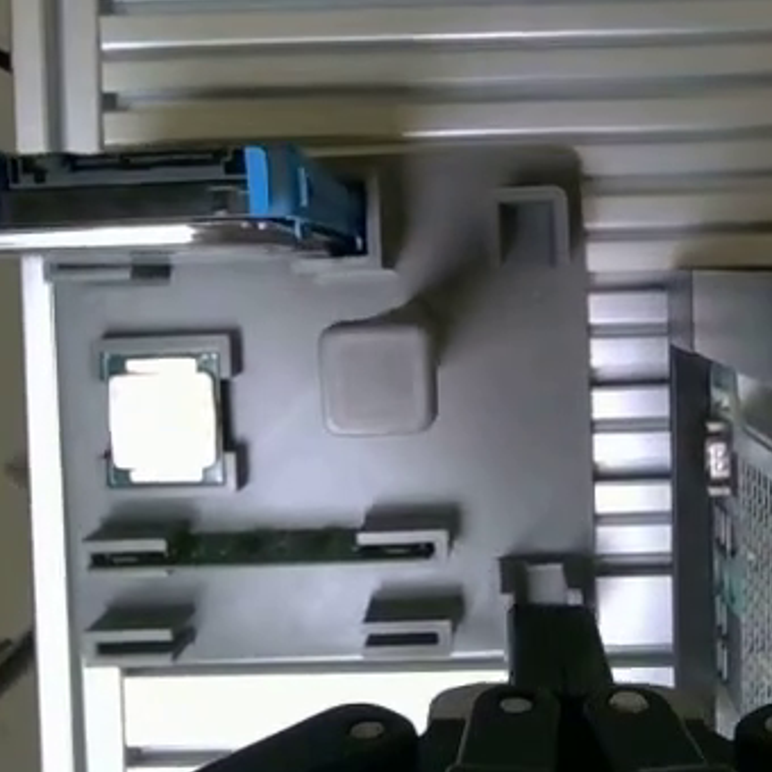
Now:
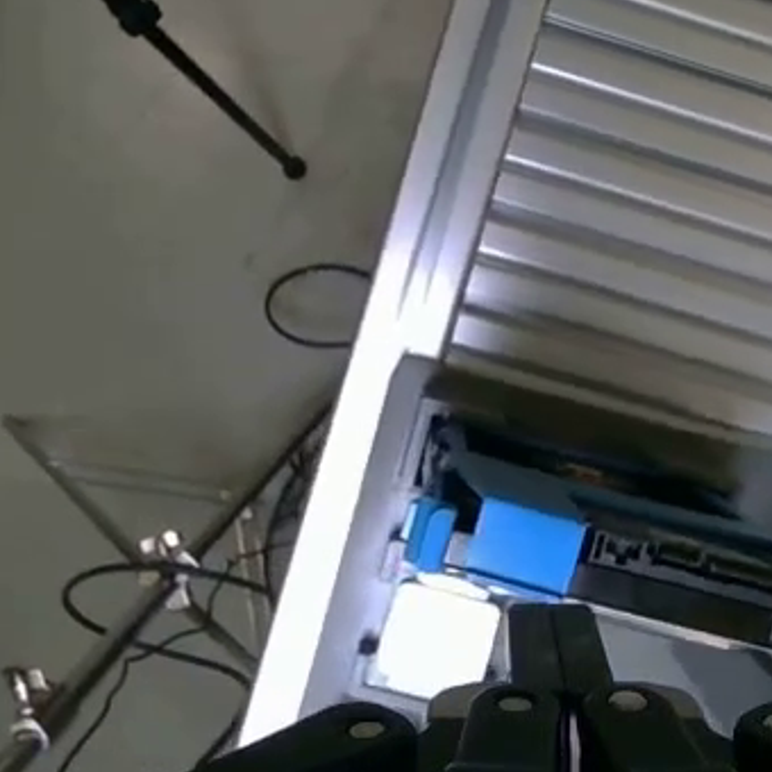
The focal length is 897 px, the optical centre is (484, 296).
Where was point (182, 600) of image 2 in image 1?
hidden
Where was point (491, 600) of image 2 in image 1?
[201, 370]
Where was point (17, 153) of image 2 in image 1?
out of view
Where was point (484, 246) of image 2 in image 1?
[108, 42]
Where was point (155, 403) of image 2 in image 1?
hidden
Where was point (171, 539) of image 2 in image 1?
hidden
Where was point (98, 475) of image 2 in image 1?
hidden
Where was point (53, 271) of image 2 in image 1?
[7, 318]
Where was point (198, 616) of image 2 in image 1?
hidden
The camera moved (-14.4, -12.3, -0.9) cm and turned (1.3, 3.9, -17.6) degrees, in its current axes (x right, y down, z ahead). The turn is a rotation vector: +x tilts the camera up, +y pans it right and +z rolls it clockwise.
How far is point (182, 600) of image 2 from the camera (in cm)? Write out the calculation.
Match in image 1: hidden, so can't triangulate
Estimated depth ≈ 83.2 cm
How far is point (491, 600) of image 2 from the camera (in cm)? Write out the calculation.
Match in image 1: (201, 370)
Lens distortion: small
Without the rotation = (201, 370) rotated by (-1.3, -3.9, 17.6) degrees = (120, 291)
Shift in x = 120 - 491 = -371 px
Pixels from centre = 120 - 484 = -364 px
Depth = (focal length × move right - pixels from centre × move ahead) / shift = (897 × (-14.4) - (-364) × (-0.9)) / (-371) = (-12916.8 - 327.6) / (-371) = -13244.4 / (-371) = 35.7 cm
